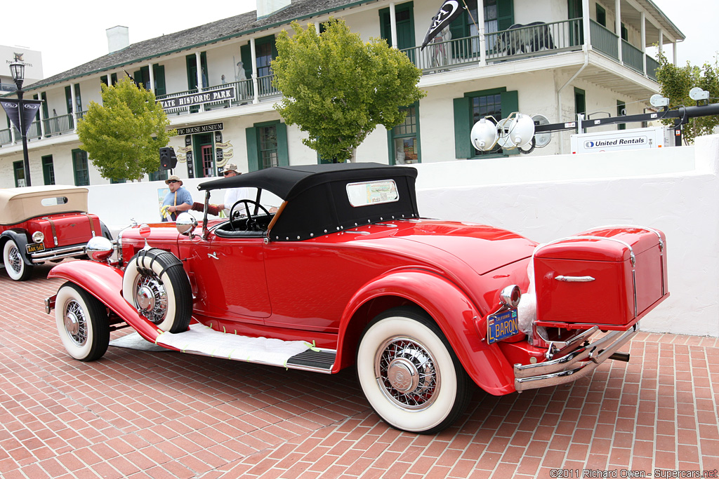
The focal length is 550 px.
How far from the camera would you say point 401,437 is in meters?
3.44

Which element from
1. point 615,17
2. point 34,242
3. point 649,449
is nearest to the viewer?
point 649,449

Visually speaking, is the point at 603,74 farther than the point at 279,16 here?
No

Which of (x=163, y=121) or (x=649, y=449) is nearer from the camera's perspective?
(x=649, y=449)

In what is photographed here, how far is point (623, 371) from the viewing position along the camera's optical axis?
437 centimetres

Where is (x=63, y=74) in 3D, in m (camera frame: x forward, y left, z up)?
(30.50, 16.51, 9.20)

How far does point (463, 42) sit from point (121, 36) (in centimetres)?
2170

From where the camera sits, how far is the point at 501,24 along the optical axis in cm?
1638

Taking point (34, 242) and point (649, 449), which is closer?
point (649, 449)

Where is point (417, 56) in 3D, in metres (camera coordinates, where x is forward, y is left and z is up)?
(17.42, -1.85, 5.84)

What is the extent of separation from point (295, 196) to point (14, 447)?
2517mm

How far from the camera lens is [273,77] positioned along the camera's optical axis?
19906 mm

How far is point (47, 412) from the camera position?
4145mm

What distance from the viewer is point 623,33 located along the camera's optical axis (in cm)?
2086

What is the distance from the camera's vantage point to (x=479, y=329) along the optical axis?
313 centimetres

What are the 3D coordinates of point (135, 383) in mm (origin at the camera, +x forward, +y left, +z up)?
(4691, 1924, -1235)

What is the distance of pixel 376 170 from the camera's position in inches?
180

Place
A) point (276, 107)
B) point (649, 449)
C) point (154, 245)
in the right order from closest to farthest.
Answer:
point (649, 449)
point (154, 245)
point (276, 107)

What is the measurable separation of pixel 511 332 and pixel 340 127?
11.2 m

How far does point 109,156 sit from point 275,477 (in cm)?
2040

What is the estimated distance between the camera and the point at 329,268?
3889 mm

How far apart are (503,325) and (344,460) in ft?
4.02

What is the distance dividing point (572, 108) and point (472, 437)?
15.2m
